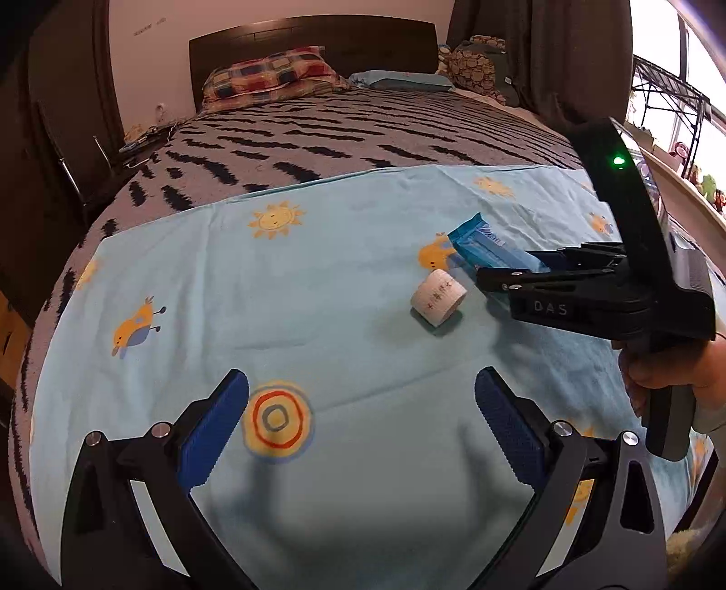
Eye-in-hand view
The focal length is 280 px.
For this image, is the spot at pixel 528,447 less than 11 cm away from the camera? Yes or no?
yes

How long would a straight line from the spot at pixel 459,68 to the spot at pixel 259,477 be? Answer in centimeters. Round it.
approximately 190 cm

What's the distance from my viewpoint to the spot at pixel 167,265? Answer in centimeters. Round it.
approximately 24 cm

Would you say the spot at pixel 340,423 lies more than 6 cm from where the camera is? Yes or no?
yes

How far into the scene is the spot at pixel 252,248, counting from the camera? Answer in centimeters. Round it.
approximately 25 cm

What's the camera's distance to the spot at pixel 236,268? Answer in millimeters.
approximately 231 mm

